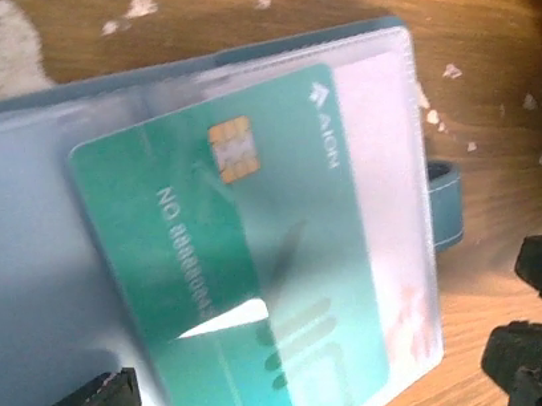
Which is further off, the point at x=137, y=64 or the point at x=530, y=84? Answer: point at x=530, y=84
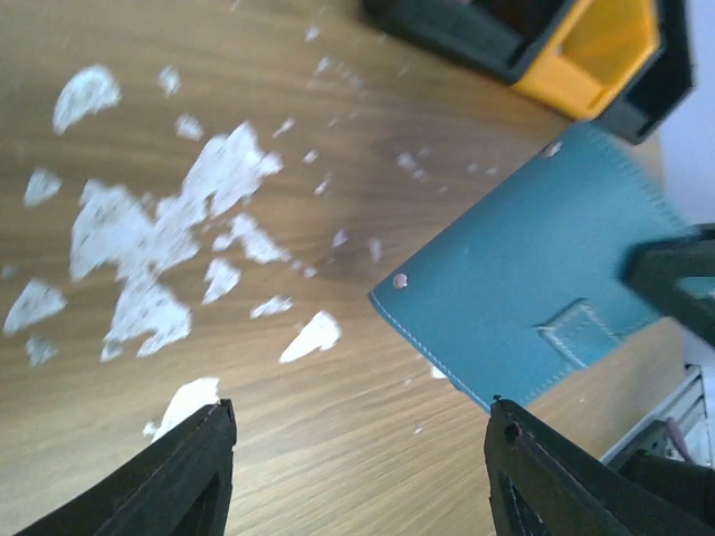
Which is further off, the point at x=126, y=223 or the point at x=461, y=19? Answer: point at x=461, y=19
